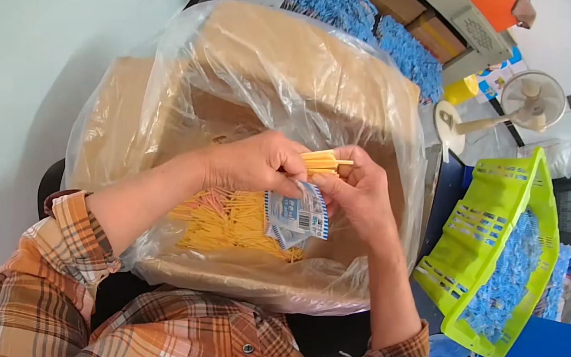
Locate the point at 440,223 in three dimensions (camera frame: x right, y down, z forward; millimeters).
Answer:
(331, 88, 497)

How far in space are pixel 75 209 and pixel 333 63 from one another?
0.370 meters

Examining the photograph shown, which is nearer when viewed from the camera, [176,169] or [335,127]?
[176,169]

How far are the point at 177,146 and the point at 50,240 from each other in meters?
0.186

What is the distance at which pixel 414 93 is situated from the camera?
434 mm

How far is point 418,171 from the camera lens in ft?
1.209

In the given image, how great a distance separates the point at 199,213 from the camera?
510 mm

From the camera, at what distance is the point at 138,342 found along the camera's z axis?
0.559ft

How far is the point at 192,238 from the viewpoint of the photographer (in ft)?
1.588

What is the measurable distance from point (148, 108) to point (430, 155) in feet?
1.759

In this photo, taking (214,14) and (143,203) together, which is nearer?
(143,203)

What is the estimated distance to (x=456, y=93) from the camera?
1411 millimetres

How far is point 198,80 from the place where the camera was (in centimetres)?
31.6

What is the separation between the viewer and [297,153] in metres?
0.293

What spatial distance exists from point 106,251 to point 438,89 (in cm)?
149.1

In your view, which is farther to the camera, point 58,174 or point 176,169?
point 58,174

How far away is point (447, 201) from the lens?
510mm

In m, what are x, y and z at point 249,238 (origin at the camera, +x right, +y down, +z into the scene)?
(-0.072, 0.120, 0.531)

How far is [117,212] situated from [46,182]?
19.1 centimetres

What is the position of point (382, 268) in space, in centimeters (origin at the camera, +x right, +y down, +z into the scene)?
(11.6, 10.2, 28.9)

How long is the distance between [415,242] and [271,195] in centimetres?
24.0
